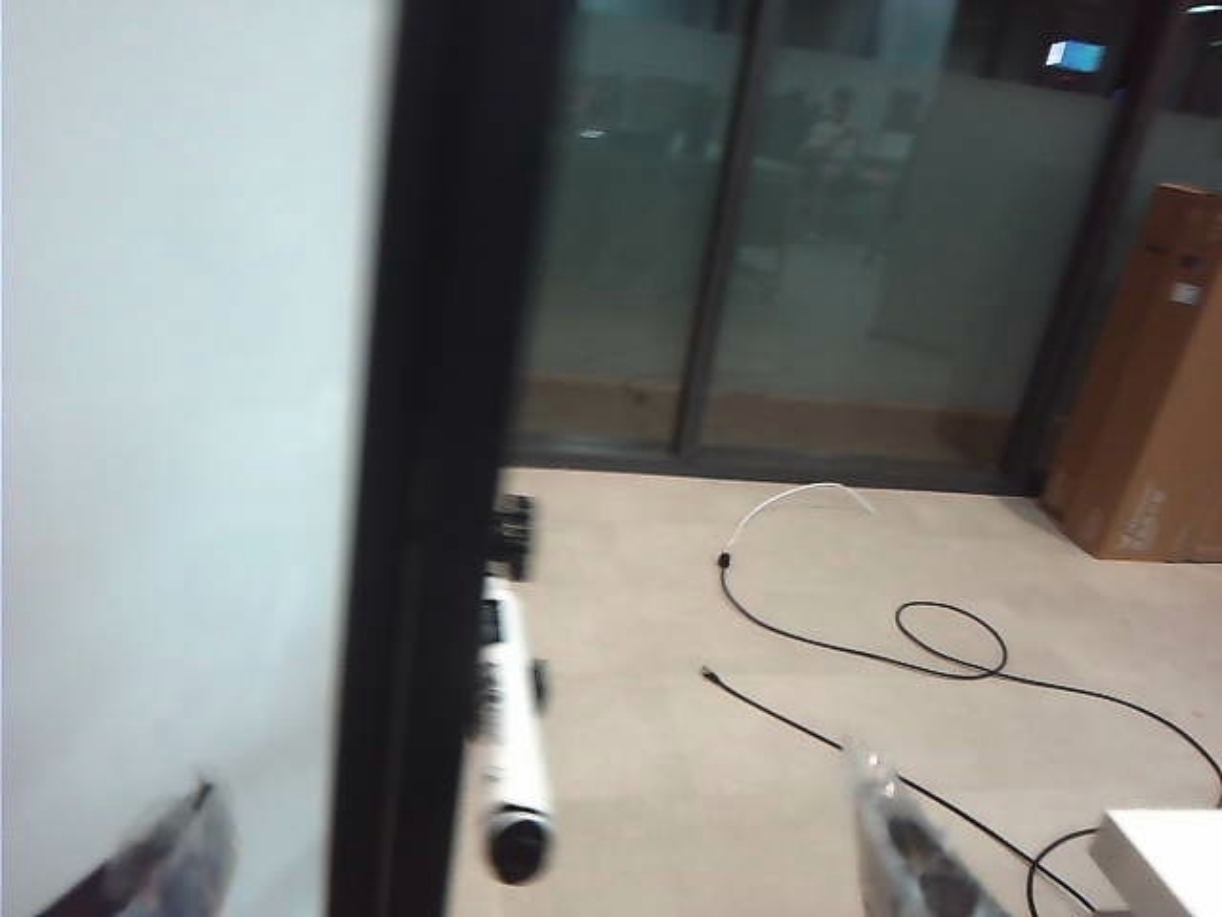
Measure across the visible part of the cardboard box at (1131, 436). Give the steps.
Real span ≈ 89.9 cm
Edge pixels: (1131, 249), (1131, 558)
Span in the image = 558 − 249 = 309 px
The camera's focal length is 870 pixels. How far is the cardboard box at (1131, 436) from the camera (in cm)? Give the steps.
Distance from the camera = focal length × real span / span in the image = 870 × 89.9 / 309 = 253.1 cm
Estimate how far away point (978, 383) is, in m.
2.69
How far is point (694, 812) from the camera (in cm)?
137.2
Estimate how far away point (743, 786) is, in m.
1.45
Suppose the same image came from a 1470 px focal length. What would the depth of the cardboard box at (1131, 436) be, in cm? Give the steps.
Distance from the camera = focal length × real span / span in the image = 1470 × 89.9 / 309 = 427.7 cm
